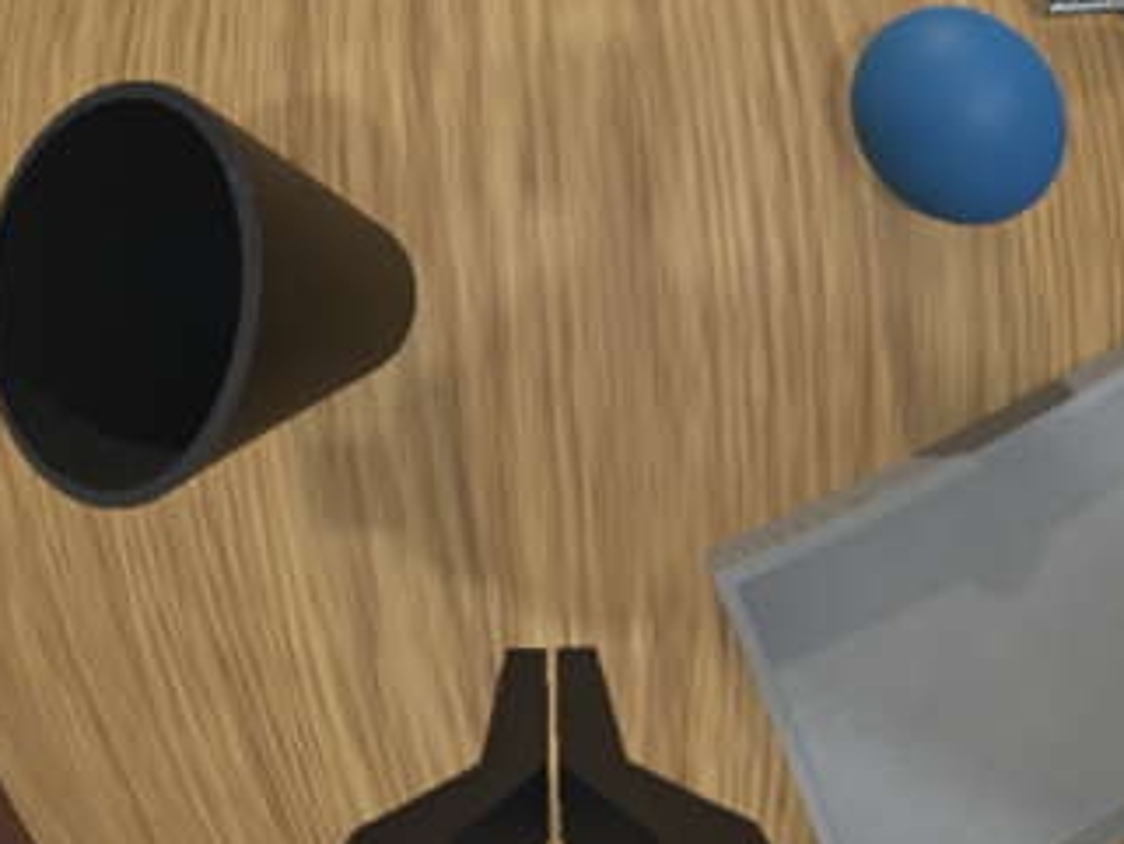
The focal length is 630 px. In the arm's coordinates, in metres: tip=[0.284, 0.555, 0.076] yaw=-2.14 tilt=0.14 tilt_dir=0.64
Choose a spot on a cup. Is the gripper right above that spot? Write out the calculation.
Cup: pixel (159, 295)
Where the gripper would land: (581, 547)
Gap right in the image ≈ -0.097 m
Gap up in the image ≈ 0.077 m
Image right, in the arm's axes = (cos(yaw), sin(yaw)) = (cos(-2.14), sin(-2.14)) = (-0.539, -0.842)
Image up, in the arm's axes = (-sin(yaw), cos(yaw)) = (0.842, -0.539)
Move = gap right · image right + gap up · image up = -0.097 · (-0.539, -0.842) + 0.077 · (0.842, -0.539) = (0.117, 0.040) m
Target = tip + move = (0.284, 0.555) + (0.117, 0.040) = (0.401, 0.595) m
Distance to move = √(0.117² + 0.040²) = 0.124 m
Lined up (within 0.02 m)? 0.124 ≥ 0.02, so no
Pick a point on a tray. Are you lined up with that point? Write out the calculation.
Tray: pixel (1031, 618)
Where the gripper would land: (581, 547)
Gap right in the image ≈ 0.154 m
Gap up in the image ≈ -0.025 m
Image right, in the arm's axes = (cos(yaw), sin(yaw)) = (cos(-2.14), sin(-2.14)) = (-0.539, -0.842)
Image up, in the arm's axes = (-sin(yaw), cos(yaw)) = (0.842, -0.539)
Move = gap right · image right + gap up · image up = 0.154 · (-0.539, -0.842) + (-0.025) · (0.842, -0.539) = (-0.104, -0.116) m
Target = tip + move = (0.284, 0.555) + (-0.104, -0.116) = (0.180, 0.439) m
Distance to move = √((-0.104)² + (-0.116)²) = 0.156 m
Lined up (within 0.02 m)? 0.156 ≥ 0.02, so no
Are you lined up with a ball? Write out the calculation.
Ball: pixel (957, 117)
Where the gripper would land: (581, 547)
Gap right in the image ≈ 0.083 m
Gap up in the image ≈ 0.110 m
Image right, in the arm's axes = (cos(yaw), sin(yaw)) = (cos(-2.14), sin(-2.14)) = (-0.539, -0.842)
Image up, in the arm's axes = (-sin(yaw), cos(yaw)) = (0.842, -0.539)
Move = gap right · image right + gap up · image up = 0.083 · (-0.539, -0.842) + 0.110 · (0.842, -0.539) = (0.048, -0.129) m
Target = tip + move = (0.284, 0.555) + (0.048, -0.129) = (0.332, 0.426) m
Distance to move = √(0.048² + (-0.129)²) = 0.138 m
Lined up (within 0.02 m)? 0.138 ≥ 0.02, so no
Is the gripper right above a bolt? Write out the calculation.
Bolt: pixel (1062, 5)
Where the gripper would land: (581, 547)
Gap right in the image ≈ 0.154 m
Gap up in the image ≈ 0.176 m
Image right, in the arm's axes = (cos(yaw), sin(yaw)) = (cos(-2.14), sin(-2.14)) = (-0.539, -0.842)
Image up, in the arm's axes = (-sin(yaw), cos(yaw)) = (0.842, -0.539)
Move = gap right · image right + gap up · image up = 0.154 · (-0.539, -0.842) + 0.176 · (0.842, -0.539) = (0.065, -0.225) m
Target = tip + move = (0.284, 0.555) + (0.065, -0.225) = (0.349, 0.330) m
Distance to move = √(0.065² + (-0.225)²) = 0.234 m
Lined up (within 0.02 m)? 0.234 ≥ 0.02, so no
